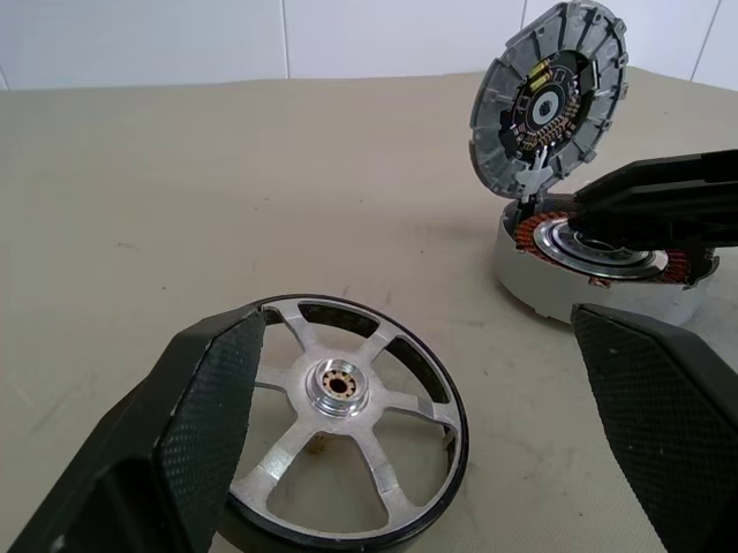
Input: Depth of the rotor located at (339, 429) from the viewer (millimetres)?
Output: 123 mm
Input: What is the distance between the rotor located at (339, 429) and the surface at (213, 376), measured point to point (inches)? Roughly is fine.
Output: 2 in
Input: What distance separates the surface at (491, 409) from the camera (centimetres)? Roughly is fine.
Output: 16 cm
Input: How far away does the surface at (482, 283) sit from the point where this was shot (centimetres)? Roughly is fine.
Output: 23 cm
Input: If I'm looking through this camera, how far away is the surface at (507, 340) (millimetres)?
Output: 194 mm
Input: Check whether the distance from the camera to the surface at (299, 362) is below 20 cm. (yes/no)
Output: yes
